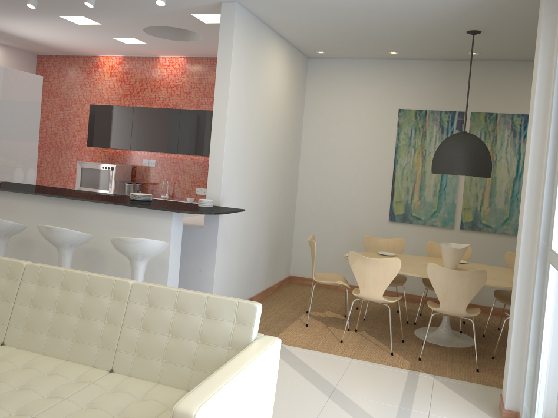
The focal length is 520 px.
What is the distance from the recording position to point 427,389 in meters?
4.19

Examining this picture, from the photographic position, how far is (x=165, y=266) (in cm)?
458

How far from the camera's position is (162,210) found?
444 centimetres

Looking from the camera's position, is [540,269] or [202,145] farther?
[202,145]

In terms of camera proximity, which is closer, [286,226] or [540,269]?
[540,269]

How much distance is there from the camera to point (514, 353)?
3673 millimetres

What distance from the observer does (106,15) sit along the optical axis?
5821mm

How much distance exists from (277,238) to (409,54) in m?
2.90

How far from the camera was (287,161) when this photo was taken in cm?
686

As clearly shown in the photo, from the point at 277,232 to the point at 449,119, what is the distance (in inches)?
104

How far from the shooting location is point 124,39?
709cm

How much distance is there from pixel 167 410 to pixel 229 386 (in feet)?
1.75

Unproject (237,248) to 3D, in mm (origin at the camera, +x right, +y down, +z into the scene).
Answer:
(-440, 415, 5596)

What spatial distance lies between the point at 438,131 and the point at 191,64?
3.78 m

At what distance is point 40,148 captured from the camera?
350 inches

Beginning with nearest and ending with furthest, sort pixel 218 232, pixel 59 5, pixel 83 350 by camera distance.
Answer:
pixel 83 350 < pixel 218 232 < pixel 59 5

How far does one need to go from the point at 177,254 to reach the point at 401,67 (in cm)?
403

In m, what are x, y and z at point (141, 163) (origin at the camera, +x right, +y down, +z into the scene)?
(-2.18, -0.71, 8.23)

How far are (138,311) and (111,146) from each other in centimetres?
554

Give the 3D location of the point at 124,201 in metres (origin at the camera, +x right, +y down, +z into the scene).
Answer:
(-1.42, -0.07, 4.81)

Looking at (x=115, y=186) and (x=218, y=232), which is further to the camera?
(x=115, y=186)

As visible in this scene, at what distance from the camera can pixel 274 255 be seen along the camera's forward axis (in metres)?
6.75

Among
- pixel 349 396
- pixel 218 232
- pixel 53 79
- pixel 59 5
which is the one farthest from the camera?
pixel 53 79
